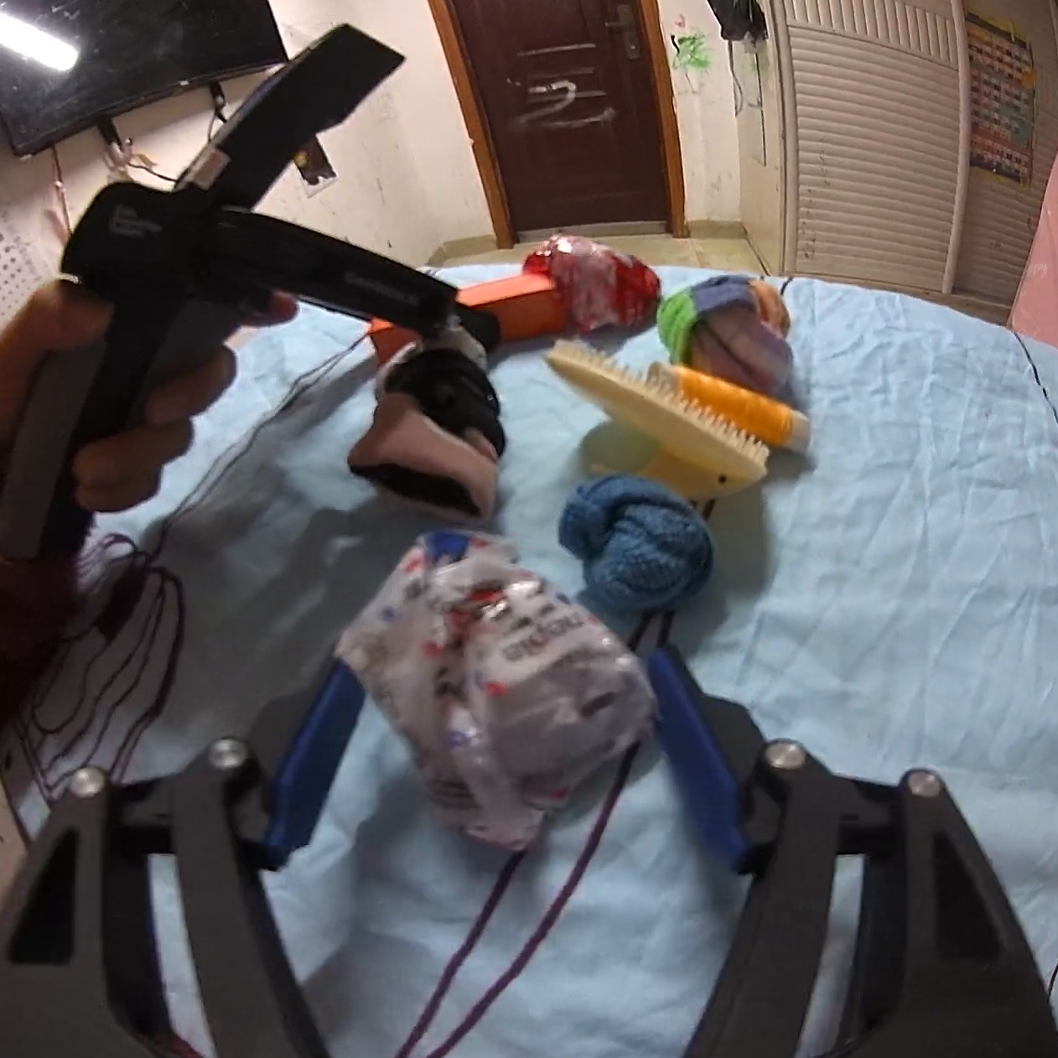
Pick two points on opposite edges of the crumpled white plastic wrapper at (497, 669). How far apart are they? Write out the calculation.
Actual span ≈ 4.4 cm
Opposite edges: (412, 755), (569, 598)
Apparent span = √((569 − 412)² + (755 − 598)²) = 222 px
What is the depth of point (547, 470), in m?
0.175
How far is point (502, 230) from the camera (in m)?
2.161
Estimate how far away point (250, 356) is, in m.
0.299
